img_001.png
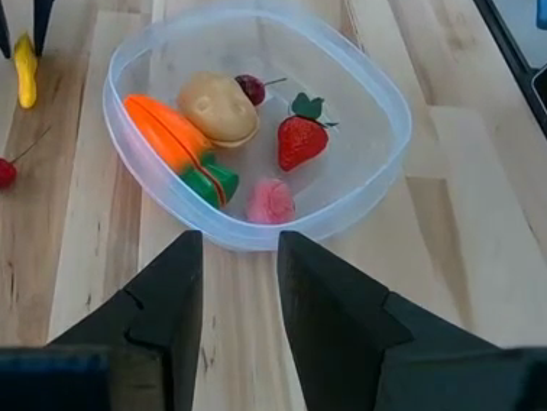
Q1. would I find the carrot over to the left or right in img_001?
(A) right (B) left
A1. B

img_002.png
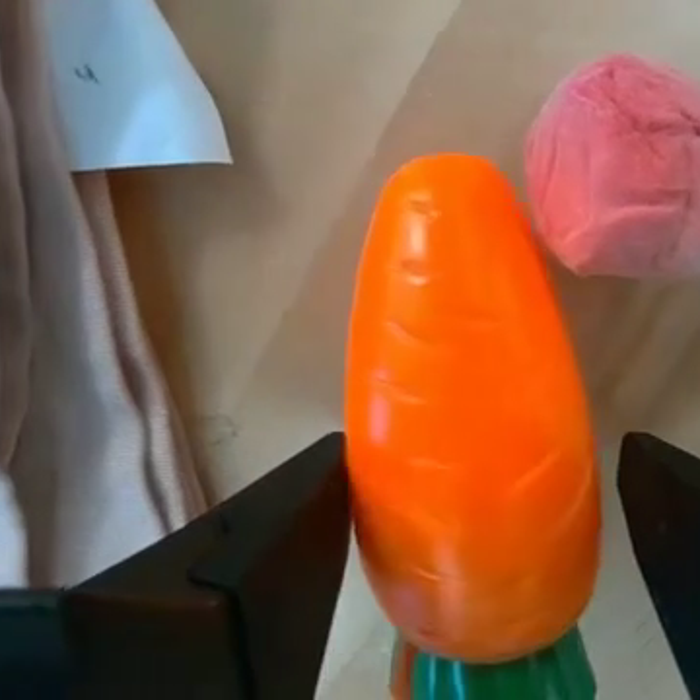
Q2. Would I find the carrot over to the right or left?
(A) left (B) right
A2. B

